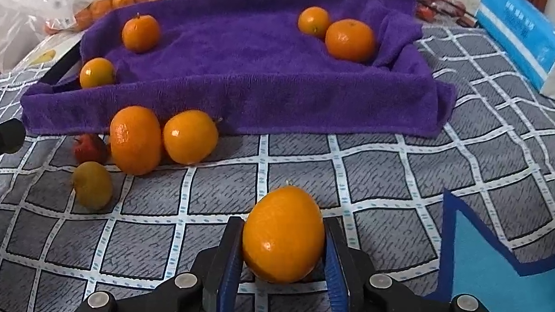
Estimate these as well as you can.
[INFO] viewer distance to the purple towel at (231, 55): 24.9 centimeters
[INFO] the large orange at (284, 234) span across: 2.9 centimeters
